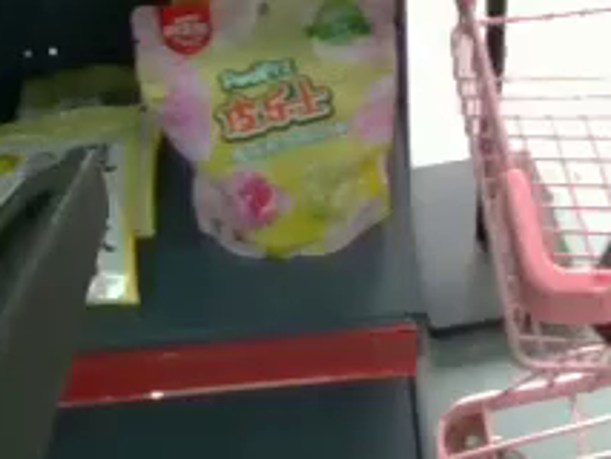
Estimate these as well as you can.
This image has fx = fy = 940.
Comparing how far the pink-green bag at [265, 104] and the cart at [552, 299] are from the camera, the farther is the pink-green bag.
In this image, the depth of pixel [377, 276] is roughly 27 in.
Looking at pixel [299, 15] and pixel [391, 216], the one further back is pixel [391, 216].
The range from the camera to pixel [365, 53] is 24 in.
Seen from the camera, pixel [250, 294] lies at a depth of 27 in.
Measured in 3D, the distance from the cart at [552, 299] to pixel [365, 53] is 10 in.
